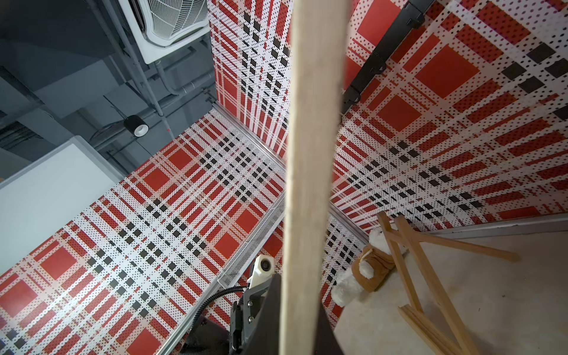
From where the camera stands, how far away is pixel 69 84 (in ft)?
5.254

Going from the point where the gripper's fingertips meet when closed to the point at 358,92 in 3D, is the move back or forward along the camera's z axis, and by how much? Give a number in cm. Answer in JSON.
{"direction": "forward", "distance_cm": 33.8}

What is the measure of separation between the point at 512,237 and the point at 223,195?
0.841m

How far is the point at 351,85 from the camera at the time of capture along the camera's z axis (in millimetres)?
434

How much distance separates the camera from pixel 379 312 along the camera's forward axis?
58.5 centimetres

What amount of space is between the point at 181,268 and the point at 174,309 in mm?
116

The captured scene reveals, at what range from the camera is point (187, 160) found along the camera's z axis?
82.8cm

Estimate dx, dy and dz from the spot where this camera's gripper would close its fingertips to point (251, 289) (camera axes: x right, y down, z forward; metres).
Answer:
(-0.054, 0.115, 0.212)

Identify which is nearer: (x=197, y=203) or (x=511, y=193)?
(x=511, y=193)

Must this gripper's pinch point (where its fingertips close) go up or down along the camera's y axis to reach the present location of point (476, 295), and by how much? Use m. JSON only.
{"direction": "down", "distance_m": 0.181}

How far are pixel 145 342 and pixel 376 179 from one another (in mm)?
879

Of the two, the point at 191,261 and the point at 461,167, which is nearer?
the point at 461,167

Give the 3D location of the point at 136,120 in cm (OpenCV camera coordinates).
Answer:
(-151.5, -51.0, 200.8)

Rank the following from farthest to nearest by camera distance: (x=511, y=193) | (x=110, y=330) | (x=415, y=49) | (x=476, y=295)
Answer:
(x=110, y=330), (x=511, y=193), (x=476, y=295), (x=415, y=49)

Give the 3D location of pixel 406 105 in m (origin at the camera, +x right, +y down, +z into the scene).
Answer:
(0.266, -0.142, 0.440)

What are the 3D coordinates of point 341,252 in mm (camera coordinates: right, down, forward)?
(248, 323, 886)

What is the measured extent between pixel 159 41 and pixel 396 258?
84.52 inches

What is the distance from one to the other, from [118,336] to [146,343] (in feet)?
0.276

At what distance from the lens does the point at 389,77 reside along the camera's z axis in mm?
419

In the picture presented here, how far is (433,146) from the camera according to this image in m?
0.471

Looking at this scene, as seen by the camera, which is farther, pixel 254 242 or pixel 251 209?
pixel 251 209

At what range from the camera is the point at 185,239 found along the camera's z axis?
736 mm

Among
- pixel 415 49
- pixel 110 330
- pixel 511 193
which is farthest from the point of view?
pixel 110 330

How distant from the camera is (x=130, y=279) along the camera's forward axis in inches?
26.09

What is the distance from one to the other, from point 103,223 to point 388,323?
95.2 centimetres

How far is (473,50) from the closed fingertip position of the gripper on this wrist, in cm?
44.5

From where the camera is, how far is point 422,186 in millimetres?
567
